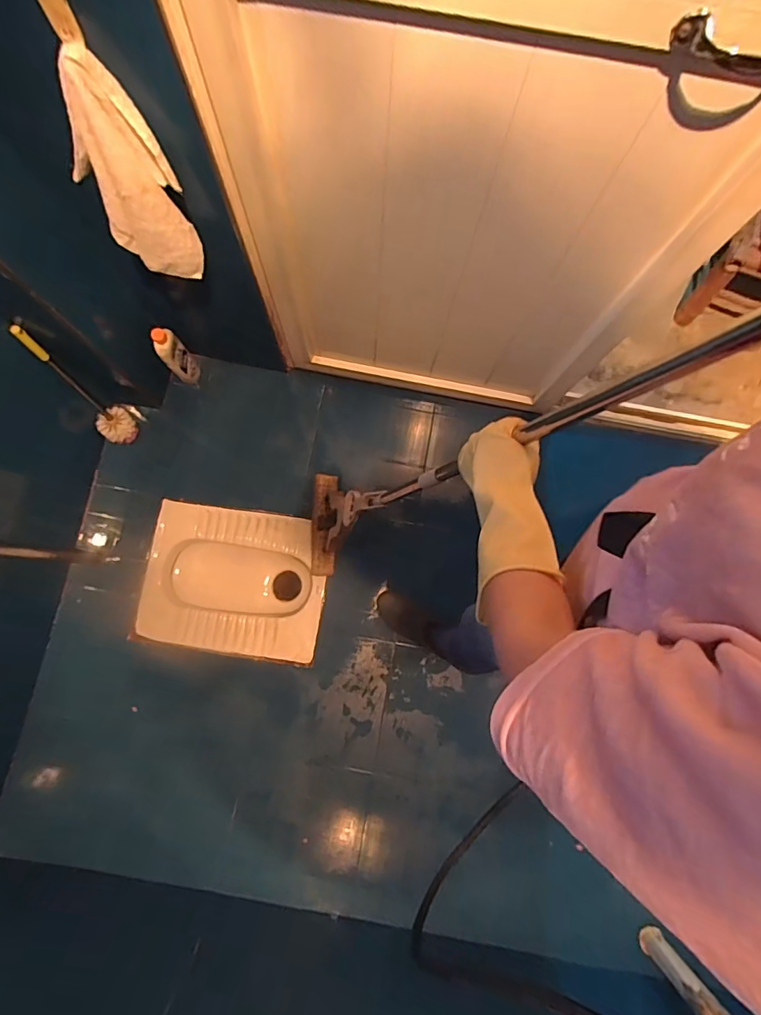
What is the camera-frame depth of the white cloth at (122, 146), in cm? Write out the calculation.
Edges: (62, 43), (193, 280)
True size across the line of sight ≈ 41.3 cm
Size in the image = sqrt((193 - 62)^2 + (280 - 43)^2) = 271 px
Focal length ≈ 480 px
Depth = focal length * true size / size in the image = 480 * 41.3 / 271 = 73.2 cm
